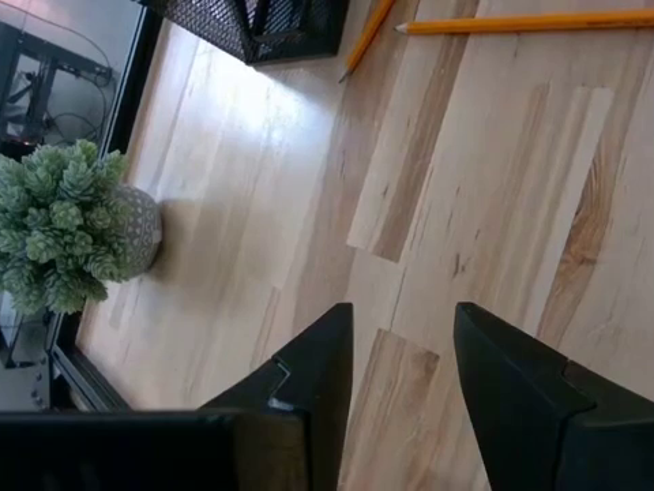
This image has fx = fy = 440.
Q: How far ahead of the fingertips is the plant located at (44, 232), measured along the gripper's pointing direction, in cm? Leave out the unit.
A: 22.1
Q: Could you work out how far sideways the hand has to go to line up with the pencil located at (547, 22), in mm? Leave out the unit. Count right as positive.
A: +78
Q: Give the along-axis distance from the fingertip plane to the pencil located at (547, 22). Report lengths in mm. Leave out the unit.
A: 153
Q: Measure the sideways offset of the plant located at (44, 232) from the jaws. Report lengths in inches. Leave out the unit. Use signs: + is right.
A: -10.3
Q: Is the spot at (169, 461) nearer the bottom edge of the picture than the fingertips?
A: yes
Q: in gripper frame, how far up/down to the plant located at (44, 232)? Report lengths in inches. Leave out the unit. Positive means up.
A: -1.8
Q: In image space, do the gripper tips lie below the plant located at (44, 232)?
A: yes
